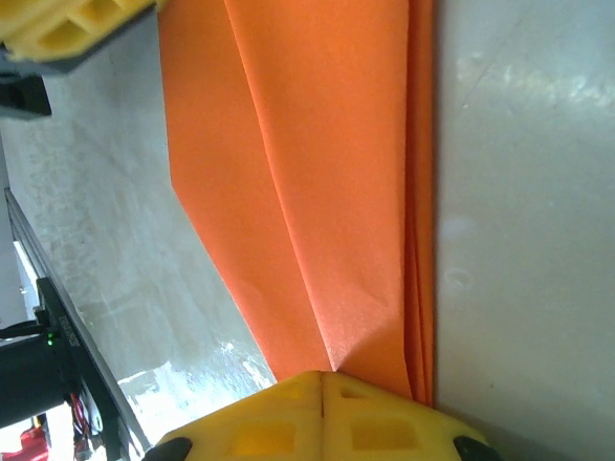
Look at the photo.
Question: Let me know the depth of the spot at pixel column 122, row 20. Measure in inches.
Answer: 4.3 inches or so.

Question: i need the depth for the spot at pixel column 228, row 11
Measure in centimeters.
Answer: Maybe 8.8 centimeters.

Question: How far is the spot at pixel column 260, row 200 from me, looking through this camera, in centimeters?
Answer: Maybe 10.0 centimeters.

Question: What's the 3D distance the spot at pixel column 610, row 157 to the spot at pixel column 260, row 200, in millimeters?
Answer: Roughly 71 millimeters in a straight line.

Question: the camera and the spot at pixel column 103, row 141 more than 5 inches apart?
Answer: Yes

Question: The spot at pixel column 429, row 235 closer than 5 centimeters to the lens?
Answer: No

